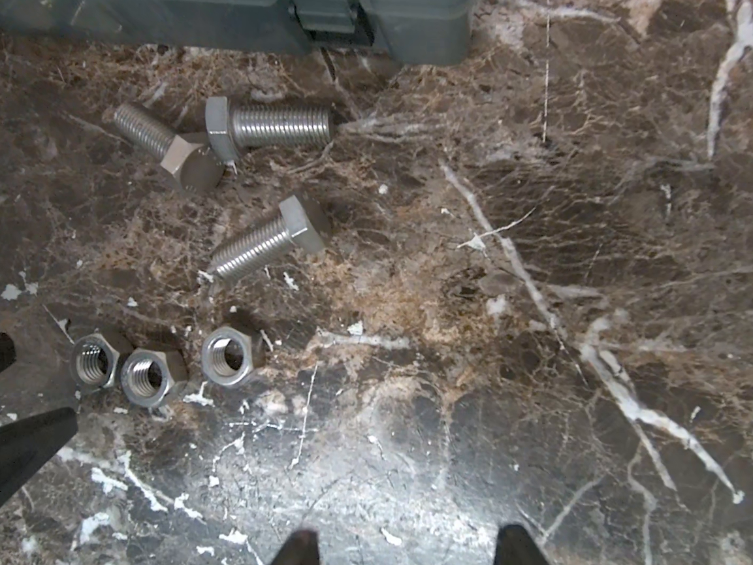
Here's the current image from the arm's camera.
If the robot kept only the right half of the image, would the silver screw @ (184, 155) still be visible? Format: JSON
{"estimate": "no"}
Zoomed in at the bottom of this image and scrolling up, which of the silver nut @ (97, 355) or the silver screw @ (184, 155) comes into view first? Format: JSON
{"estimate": "the silver nut"}
